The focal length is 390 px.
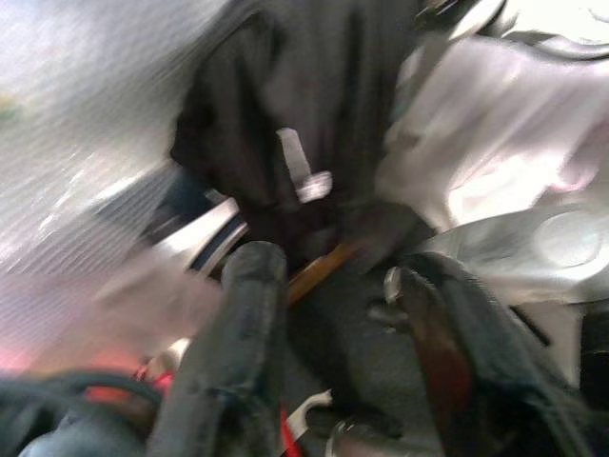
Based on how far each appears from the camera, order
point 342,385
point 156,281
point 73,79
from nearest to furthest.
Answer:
point 73,79
point 156,281
point 342,385

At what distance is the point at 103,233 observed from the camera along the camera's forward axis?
28.4 cm

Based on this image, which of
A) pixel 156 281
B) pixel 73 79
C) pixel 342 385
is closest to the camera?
pixel 73 79

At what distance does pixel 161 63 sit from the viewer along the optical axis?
0.729 ft

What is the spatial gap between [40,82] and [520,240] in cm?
39.7

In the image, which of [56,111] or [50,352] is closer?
[56,111]

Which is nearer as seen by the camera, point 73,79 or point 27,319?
point 73,79

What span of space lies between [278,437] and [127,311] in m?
0.350

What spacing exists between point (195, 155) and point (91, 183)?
67 mm

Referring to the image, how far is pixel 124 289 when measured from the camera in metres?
0.347

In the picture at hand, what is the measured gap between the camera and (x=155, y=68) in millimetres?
222

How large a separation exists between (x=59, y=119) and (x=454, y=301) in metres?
0.219

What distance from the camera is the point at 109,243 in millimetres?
295

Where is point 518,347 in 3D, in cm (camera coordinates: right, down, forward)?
(3.3, 1.9, 6.1)

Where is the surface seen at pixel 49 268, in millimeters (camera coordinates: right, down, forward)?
(-178, 28, 267)

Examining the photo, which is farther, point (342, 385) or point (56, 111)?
point (342, 385)

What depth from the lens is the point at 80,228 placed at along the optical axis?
265 mm

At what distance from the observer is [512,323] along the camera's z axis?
0.215ft

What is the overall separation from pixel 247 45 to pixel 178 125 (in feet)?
0.235

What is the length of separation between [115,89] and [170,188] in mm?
101

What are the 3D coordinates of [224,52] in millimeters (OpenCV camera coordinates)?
(-50, -104, 231)

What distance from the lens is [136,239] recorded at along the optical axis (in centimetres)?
31.5

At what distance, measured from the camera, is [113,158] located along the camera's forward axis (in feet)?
0.809
